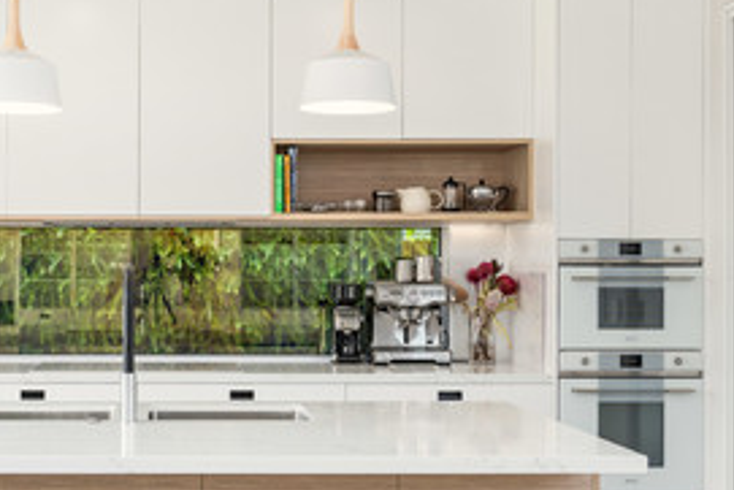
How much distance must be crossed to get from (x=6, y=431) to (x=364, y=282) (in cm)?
297

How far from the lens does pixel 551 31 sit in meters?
5.09

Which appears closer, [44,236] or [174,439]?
[174,439]

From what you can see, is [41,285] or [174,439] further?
[41,285]

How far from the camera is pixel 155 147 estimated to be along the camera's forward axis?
5.03m

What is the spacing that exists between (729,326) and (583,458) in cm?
252

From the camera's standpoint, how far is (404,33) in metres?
5.21

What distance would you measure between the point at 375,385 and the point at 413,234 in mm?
980

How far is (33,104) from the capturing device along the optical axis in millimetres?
2987

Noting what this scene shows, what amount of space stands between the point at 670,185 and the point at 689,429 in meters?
0.98

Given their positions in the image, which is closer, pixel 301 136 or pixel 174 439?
pixel 174 439

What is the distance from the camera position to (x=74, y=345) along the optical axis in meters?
5.43

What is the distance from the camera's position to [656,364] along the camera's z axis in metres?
5.03

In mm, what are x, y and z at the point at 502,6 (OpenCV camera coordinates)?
(561, -1015, 5281)

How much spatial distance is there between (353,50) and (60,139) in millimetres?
2142

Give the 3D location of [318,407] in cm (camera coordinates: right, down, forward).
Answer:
(-14, 46, 340)

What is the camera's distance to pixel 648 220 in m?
5.06

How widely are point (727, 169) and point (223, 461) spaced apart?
3.15 meters

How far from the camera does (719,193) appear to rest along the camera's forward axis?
5068mm

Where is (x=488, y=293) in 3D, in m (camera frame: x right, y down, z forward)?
(0.54, 0.22, 5.54)

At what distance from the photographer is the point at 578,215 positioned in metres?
5.02
